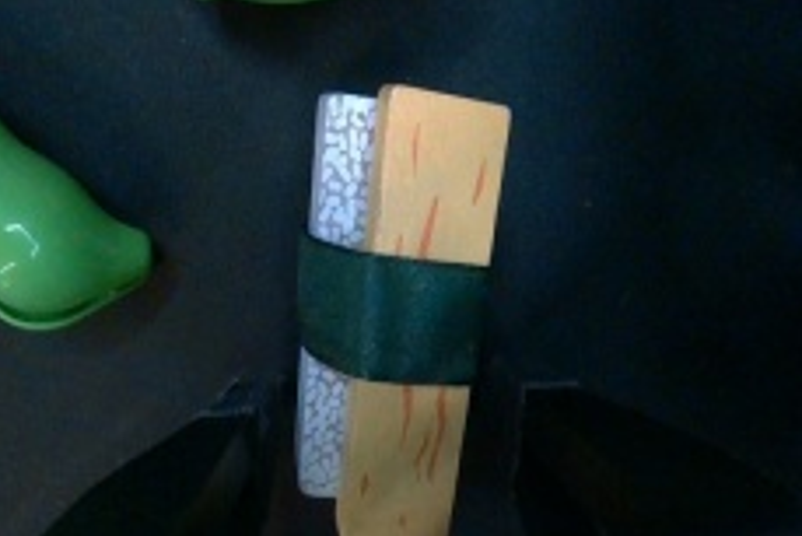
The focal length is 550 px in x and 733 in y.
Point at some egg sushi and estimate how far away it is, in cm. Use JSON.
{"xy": [401, 310], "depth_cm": 11.7}
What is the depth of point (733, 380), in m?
0.15
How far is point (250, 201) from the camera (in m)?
0.14
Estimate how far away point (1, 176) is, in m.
0.12
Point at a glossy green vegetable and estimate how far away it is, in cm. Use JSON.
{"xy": [1, 204], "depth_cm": 11.9}
